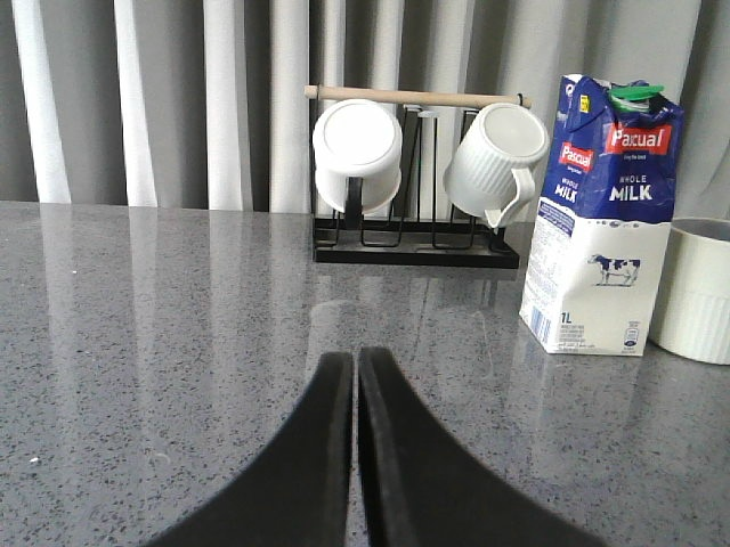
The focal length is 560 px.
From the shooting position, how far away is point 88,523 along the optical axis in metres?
0.259

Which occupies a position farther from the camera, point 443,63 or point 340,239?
point 443,63

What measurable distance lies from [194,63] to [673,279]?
0.621 metres

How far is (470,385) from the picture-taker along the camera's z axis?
1.259 feet

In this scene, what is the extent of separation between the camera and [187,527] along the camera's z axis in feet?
0.203

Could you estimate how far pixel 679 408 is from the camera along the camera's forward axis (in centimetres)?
37.2

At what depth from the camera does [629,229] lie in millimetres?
394

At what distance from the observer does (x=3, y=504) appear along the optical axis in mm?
267

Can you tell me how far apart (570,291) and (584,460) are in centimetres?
13.5

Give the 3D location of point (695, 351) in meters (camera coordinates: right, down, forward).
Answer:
(0.251, 0.079, 0.430)

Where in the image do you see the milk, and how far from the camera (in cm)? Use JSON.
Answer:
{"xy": [602, 217], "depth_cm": 39.1}

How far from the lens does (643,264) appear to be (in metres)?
0.405

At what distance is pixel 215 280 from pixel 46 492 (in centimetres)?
27.3

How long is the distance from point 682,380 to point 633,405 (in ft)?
0.203

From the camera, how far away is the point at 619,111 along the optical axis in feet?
1.251

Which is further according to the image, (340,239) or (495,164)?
(340,239)

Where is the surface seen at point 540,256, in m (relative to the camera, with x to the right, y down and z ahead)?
(0.144, 0.007, 0.462)

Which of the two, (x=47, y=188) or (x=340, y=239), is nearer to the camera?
(x=340, y=239)
